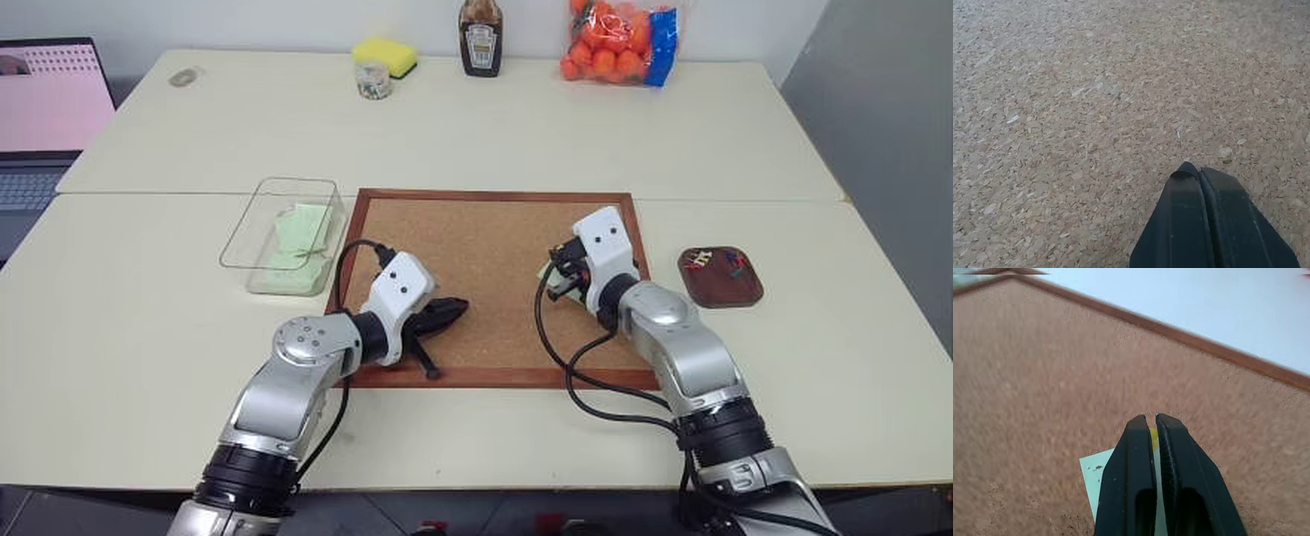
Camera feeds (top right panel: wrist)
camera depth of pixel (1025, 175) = 12 cm.
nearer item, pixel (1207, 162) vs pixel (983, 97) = Pixel (1207, 162).
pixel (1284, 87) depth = 12 cm.
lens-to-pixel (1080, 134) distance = 12 cm.
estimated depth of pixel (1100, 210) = 10 cm.
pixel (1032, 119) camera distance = 13 cm.
